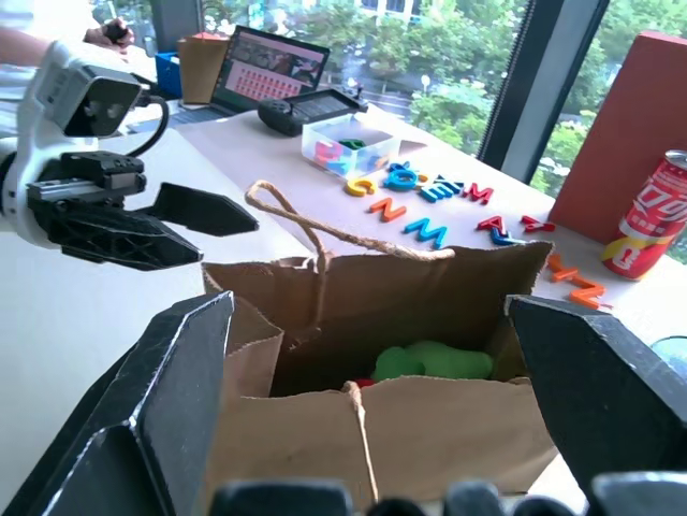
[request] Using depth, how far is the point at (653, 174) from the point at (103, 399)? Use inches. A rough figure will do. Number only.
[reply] 23
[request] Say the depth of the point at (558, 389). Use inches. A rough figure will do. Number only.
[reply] 3
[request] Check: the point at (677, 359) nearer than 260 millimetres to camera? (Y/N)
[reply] N
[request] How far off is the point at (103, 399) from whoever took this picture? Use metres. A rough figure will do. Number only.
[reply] 0.06
